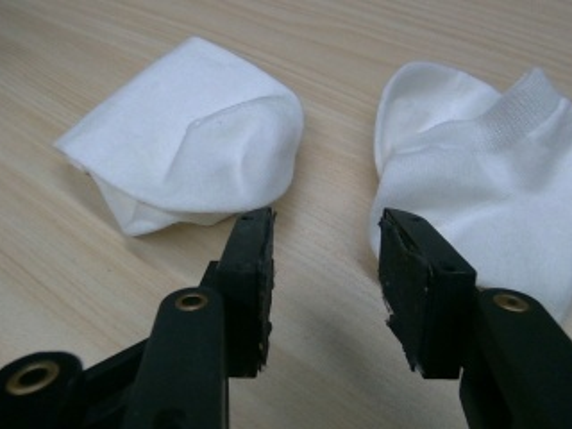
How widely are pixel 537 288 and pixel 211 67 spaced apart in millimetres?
153

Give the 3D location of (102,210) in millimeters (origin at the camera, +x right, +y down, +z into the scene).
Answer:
(-74, -2, 159)

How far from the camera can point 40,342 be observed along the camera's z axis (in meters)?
0.132

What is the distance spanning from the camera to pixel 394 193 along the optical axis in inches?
5.13

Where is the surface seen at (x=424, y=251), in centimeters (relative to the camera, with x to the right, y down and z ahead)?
(2.7, 0.7, 7.5)

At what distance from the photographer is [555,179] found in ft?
0.451

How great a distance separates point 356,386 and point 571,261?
0.261 feet

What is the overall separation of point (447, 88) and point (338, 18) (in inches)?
3.33

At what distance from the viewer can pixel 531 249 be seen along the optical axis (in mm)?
123

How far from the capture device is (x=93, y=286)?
0.142 meters

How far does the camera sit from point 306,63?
20.0 cm

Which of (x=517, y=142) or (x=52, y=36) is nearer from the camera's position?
(x=517, y=142)

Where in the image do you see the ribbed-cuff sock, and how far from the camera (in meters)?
(496, 168), 0.137 meters

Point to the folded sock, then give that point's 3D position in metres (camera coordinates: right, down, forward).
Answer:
(192, 134), at (-0.035, -0.030, 0.148)

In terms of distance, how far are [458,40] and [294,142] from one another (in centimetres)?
12.4

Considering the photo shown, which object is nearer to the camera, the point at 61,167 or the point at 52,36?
the point at 61,167

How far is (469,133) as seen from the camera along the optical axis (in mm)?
143

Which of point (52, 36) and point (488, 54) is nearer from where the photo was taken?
point (488, 54)

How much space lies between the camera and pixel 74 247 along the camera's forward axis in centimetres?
15.0
